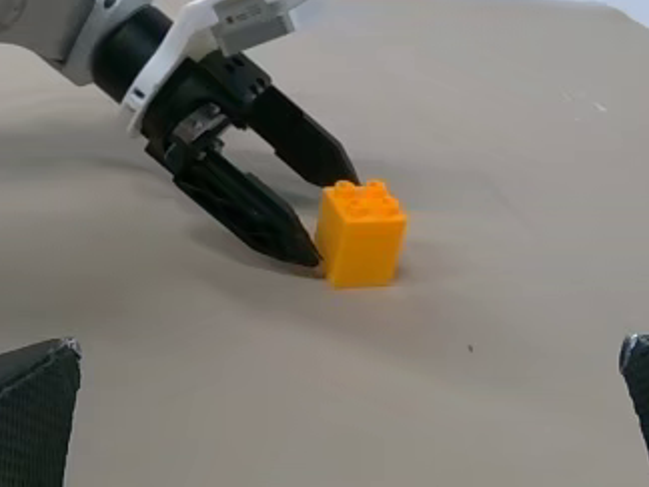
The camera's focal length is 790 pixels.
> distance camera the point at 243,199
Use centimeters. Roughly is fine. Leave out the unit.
35
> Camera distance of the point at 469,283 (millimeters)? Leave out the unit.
379
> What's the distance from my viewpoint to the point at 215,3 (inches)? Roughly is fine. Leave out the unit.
13
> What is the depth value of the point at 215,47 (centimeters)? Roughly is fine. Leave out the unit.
35
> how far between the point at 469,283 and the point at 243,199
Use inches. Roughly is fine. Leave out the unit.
5
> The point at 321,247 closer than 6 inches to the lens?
No.
